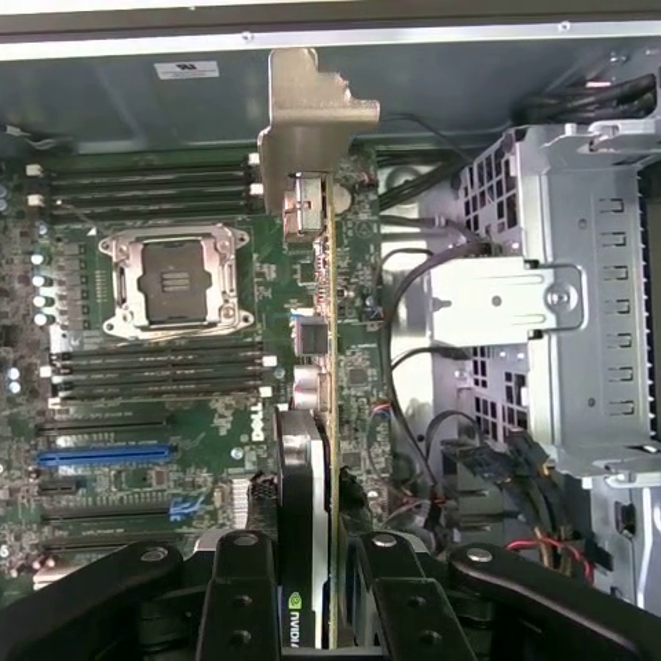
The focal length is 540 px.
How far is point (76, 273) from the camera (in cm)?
36.9
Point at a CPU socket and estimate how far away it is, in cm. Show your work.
Pixel: (174, 278)
Opposite edges: (114, 285), (236, 279)
Size in the image = sqrt((236 - 114)^2 + (285 - 279)^2) = 122 px
True size: about 8.3 cm
Depth = focal length * true size / size in the image = 540 * 8.3 / 122 = 36.7 cm
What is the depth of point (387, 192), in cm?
38.7
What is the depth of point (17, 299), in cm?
37.1
